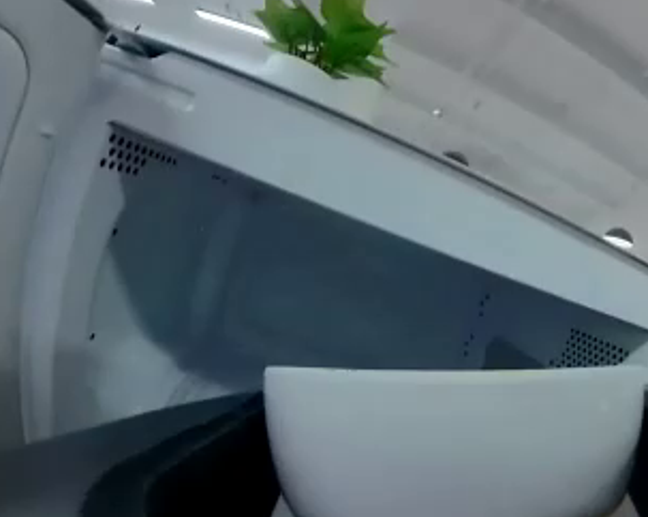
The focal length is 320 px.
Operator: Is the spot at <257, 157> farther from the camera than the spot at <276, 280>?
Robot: no
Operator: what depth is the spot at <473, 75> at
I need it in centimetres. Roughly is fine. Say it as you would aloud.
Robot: three hundred forty-eight centimetres
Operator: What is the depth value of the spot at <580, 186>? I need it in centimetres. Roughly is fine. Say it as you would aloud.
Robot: four hundred sixteen centimetres
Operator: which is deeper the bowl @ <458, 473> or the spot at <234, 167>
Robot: the spot at <234, 167>
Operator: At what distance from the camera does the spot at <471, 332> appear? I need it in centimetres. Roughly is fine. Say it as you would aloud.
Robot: thirty-five centimetres
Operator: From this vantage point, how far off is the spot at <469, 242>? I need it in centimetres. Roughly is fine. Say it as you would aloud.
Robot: eleven centimetres
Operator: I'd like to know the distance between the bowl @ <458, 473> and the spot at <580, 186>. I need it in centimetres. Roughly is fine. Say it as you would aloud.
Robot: five hundred ninety-seven centimetres
